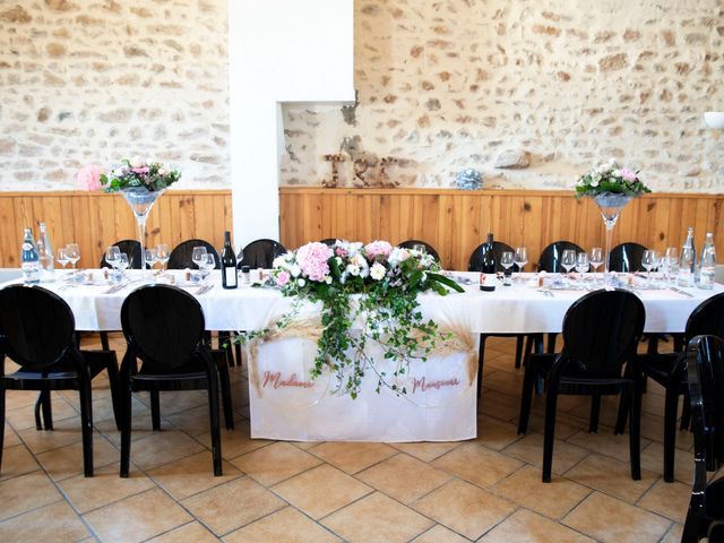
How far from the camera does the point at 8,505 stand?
2.63m

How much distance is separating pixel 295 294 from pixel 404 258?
56 centimetres

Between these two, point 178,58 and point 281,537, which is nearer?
point 281,537

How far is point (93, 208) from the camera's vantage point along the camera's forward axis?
5.26m

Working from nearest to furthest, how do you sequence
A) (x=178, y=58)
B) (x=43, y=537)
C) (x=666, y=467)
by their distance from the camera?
1. (x=43, y=537)
2. (x=666, y=467)
3. (x=178, y=58)

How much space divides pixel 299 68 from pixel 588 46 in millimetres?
2510

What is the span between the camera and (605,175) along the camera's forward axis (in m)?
3.43

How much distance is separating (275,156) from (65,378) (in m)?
2.59

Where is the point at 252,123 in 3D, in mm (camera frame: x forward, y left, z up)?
(4836, 879, 1189)

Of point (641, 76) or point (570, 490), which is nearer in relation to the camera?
point (570, 490)

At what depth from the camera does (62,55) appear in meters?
5.10

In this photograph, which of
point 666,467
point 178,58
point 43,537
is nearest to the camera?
point 43,537

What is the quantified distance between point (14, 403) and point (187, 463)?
61.2 inches

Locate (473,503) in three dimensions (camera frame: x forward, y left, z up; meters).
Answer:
(2.64, -0.49, -1.02)

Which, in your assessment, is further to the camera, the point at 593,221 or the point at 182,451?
the point at 593,221

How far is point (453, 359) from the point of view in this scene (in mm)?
3084

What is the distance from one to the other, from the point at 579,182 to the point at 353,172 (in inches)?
88.1

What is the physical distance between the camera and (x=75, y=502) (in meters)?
2.64

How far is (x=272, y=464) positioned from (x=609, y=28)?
4522 millimetres

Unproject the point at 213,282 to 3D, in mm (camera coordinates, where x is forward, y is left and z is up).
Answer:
(3512, 870, -63)

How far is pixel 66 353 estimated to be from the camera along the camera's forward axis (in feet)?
9.24

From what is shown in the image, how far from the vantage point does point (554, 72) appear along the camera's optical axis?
5215 mm

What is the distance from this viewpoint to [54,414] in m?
3.62
